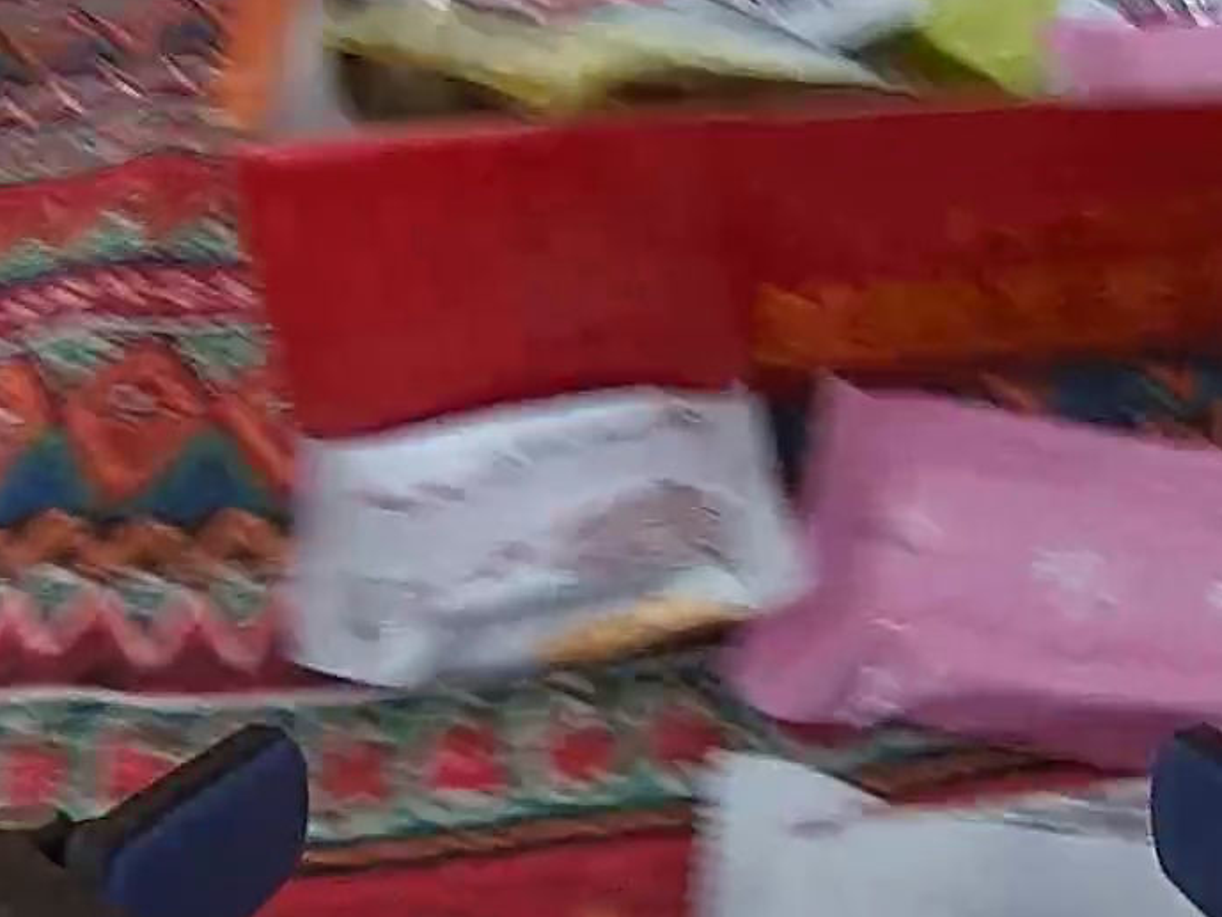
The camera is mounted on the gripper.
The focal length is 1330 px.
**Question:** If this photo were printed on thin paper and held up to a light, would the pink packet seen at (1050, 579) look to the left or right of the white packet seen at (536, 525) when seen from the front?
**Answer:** Right

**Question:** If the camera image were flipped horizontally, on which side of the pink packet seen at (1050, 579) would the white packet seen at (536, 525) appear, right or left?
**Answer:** Right

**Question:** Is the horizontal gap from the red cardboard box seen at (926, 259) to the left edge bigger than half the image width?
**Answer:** Yes

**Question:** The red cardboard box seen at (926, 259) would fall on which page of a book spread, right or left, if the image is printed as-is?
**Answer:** Right

